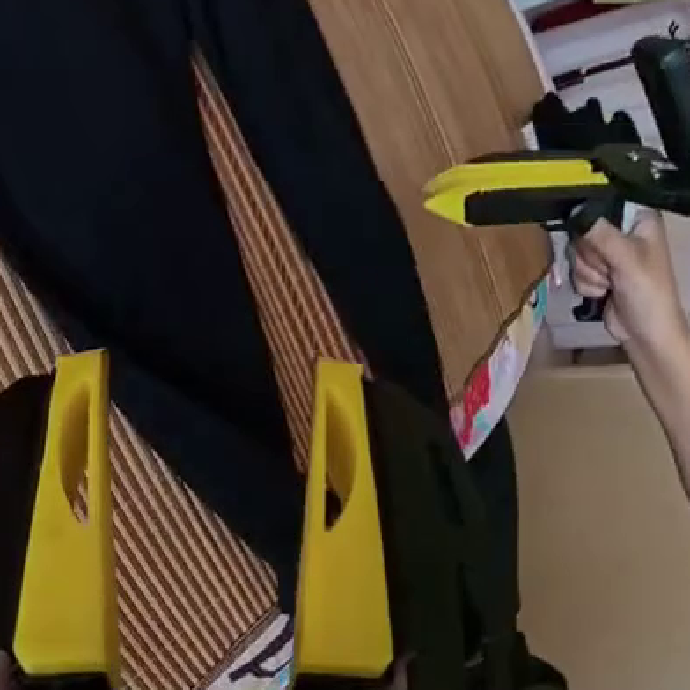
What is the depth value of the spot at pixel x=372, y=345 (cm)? 40.8 centimetres
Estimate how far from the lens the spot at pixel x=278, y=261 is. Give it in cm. 34.2 centimetres
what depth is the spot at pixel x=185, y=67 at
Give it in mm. 292 millimetres
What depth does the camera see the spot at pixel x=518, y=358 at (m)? 0.662 metres
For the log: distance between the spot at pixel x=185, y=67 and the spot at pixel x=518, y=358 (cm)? 53.6 centimetres
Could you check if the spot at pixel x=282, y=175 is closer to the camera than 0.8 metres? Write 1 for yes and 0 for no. 1
